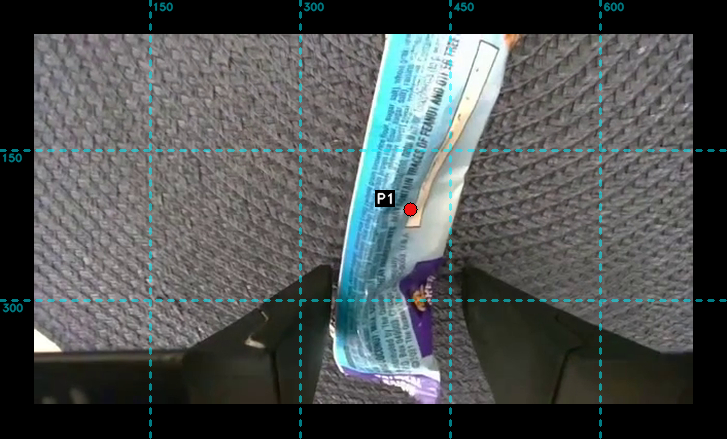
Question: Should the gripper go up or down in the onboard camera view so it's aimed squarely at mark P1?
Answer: up

